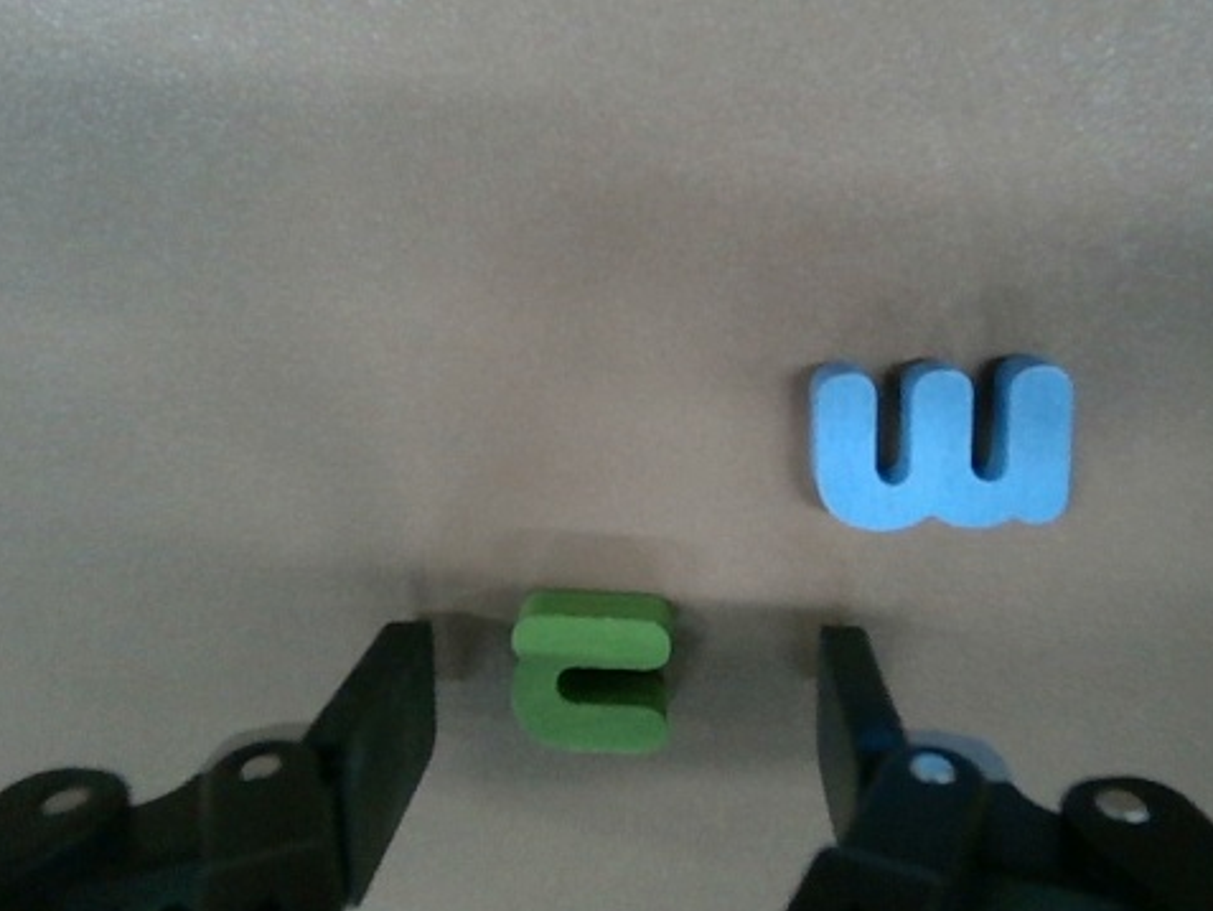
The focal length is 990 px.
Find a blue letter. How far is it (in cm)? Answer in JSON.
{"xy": [942, 446], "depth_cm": 14.0}
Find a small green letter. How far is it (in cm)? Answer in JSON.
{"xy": [596, 673], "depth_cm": 15.5}
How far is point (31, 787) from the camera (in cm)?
10.5
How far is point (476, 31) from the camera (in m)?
0.135
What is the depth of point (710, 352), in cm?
14.5
